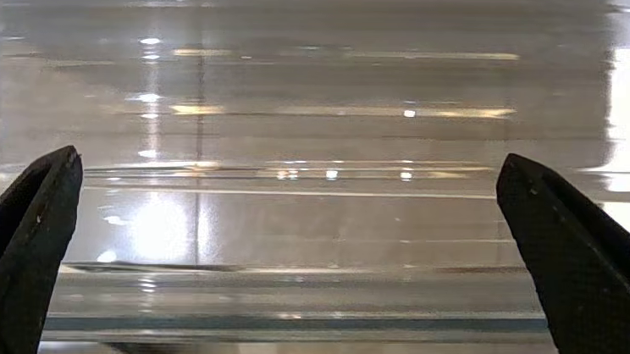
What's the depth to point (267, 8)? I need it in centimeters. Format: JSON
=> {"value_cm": 29.2}
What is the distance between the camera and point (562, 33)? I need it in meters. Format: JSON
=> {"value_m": 0.304}
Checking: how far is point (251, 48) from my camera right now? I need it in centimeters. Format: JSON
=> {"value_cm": 29.2}
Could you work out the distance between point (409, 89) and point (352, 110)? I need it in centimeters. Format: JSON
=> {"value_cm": 3.2}
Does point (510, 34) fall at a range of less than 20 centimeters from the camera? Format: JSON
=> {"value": false}
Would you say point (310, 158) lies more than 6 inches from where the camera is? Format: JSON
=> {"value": true}
